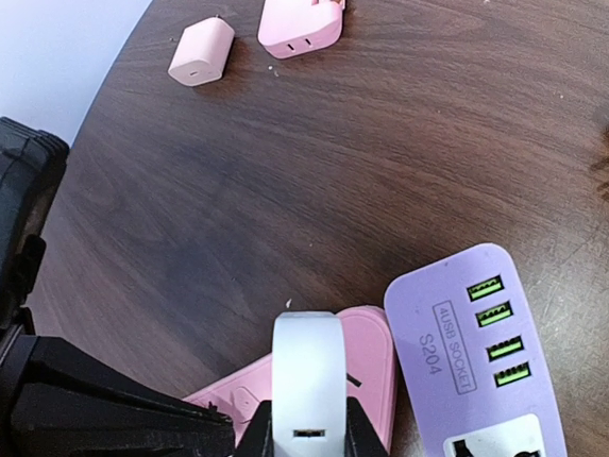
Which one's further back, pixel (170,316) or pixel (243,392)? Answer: pixel (170,316)
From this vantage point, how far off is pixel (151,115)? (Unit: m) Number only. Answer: 0.286
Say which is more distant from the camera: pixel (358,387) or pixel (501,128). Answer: pixel (501,128)
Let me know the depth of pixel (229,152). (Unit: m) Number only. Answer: 0.225
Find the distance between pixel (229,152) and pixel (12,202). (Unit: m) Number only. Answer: 0.169
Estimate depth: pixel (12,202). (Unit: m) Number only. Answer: 0.062
